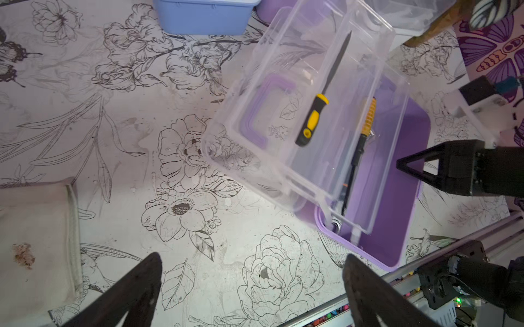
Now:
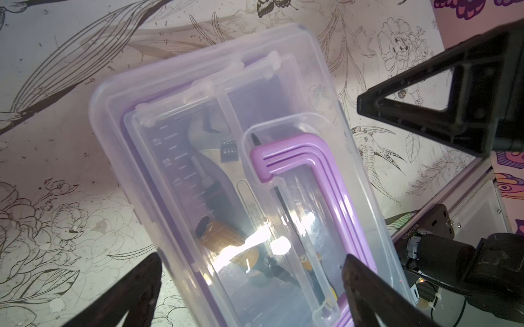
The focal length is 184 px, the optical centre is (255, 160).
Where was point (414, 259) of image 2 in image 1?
[454, 274]
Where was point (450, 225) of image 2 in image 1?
[487, 261]
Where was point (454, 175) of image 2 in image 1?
[490, 222]
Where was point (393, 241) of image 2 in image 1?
[435, 255]
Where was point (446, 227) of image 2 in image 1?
[483, 261]
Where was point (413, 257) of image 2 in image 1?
[454, 272]
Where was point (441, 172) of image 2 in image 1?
[478, 216]
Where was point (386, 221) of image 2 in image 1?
[430, 237]
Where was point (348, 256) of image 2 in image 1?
on the gripper
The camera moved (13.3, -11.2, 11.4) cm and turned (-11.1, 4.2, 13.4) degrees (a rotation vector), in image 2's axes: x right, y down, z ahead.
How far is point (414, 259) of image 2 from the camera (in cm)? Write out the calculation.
Same point in image 1: (454, 274)
Lens distortion: small, but non-square pixels can throw off triangulation
Depth by eye ≈ 30.8 cm
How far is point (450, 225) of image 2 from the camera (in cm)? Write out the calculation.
Same point in image 1: (487, 261)
Lens distortion: small, but non-square pixels can throw off triangulation
Depth by eye ≈ 35.7 cm
